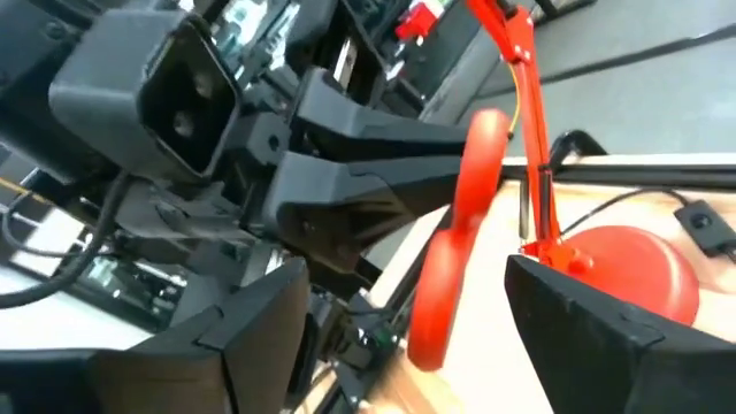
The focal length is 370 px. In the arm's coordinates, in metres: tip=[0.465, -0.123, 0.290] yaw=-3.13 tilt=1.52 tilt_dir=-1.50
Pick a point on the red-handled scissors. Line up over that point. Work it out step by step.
Red-handled scissors: pixel (453, 248)
Going straight down, the gripper lands at: (420, 277)
Offset right in the image ≈ 0.013 m
Offset up in the image ≈ 0.002 m
Image right, in the arm's axes = (cos(yaw), sin(yaw)) = (cos(-3.13), sin(-3.13)) = (-1.000, -0.012)
Image up, in the arm's axes = (-sin(yaw), cos(yaw)) = (0.012, -1.000)
Move = offset right · image right + offset up · image up = 0.013 · (-1.000, -0.012) + 0.002 · (0.012, -1.000) = (-0.013, -0.002) m
Target = tip + move = (0.465, -0.123) + (-0.013, -0.002) = (0.452, -0.125) m
Length of the move = √((-0.013)² + (-0.002)²) = 0.013 m
Lined up before moving (within 0.02 m)? 0.013 < 0.02, so yes
